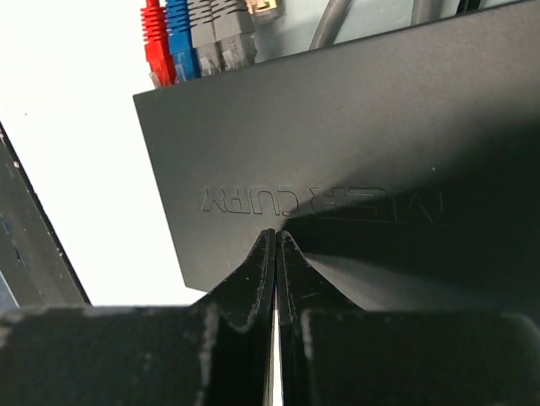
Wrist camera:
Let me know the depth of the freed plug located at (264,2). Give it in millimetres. 147 mm
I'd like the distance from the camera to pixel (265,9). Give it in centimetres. 15.0 cm
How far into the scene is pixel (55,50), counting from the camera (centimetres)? 23.8 cm
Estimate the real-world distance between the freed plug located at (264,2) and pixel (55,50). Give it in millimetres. 158 mm
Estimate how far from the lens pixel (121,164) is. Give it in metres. 0.239 m
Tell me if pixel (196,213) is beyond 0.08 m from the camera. yes
